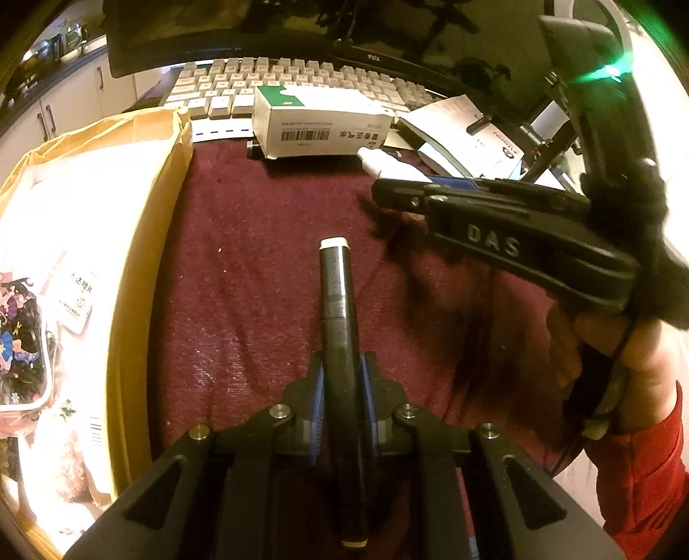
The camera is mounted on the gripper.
1. Judging by depth only, is the maroon cloth at (259,258) nearer to the viewer than the black marker at (338,302)? Format: JSON
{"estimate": false}
2. Give me the depth of the bottle at (383,166). (in millimeters) Format: JSON
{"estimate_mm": 155}
3. Roughly how far is the bottle at (383,166) from the maroon cloth at (259,258) in the actual scene? (in millimeters) Format: JSON
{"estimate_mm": 96}
4. the depth at the spot at pixel (209,285)? (in millimeters) Format: JSON
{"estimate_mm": 133}
5. Can you tell me whether the spot at pixel (278,101) or the spot at pixel (209,307) is closer to the camera? Format: JSON
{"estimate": "spot at pixel (209,307)"}
